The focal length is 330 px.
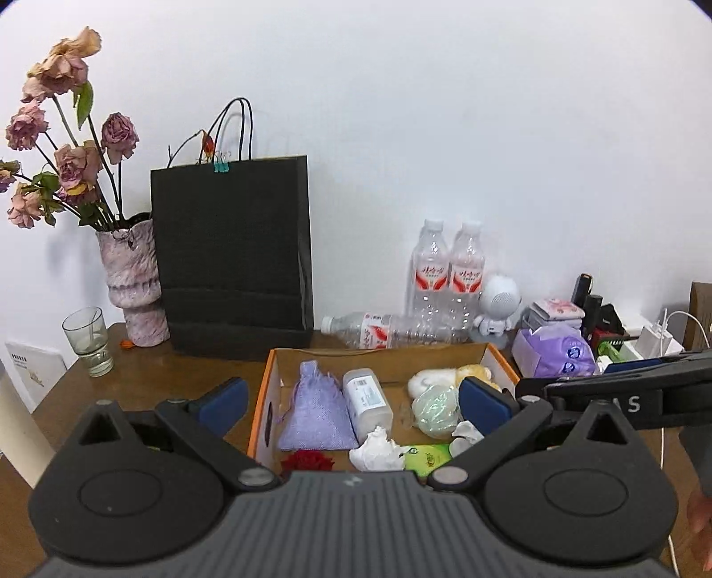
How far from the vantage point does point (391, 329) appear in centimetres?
53.7

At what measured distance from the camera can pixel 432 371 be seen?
0.442 meters

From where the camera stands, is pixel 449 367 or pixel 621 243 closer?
pixel 449 367

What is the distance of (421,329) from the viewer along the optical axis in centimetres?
53.6

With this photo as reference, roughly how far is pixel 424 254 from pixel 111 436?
1.684ft

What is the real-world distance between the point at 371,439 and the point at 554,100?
0.632 m

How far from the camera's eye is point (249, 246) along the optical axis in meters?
0.459

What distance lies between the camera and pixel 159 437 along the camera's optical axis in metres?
0.080

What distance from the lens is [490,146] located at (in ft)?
1.618

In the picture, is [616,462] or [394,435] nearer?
[616,462]

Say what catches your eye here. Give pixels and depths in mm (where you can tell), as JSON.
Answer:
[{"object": "lilac pouch", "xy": [317, 407], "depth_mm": 386}, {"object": "white plastic jar", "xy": [367, 400], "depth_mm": 371}, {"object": "glass", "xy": [89, 339]}, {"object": "black paper bag", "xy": [232, 253], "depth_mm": 464}, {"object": "orange-edged cardboard box", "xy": [262, 395], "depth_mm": 362}]

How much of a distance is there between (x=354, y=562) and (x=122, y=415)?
74 mm

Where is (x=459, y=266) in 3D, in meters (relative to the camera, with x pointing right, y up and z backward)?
(0.176, 0.054, -0.537)

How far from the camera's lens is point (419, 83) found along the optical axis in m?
0.451

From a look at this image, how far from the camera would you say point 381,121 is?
482 mm

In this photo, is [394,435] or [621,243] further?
[621,243]

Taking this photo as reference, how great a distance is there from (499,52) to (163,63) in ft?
1.963

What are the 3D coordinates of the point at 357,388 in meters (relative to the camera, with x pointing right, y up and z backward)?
(0.004, -0.109, -0.391)
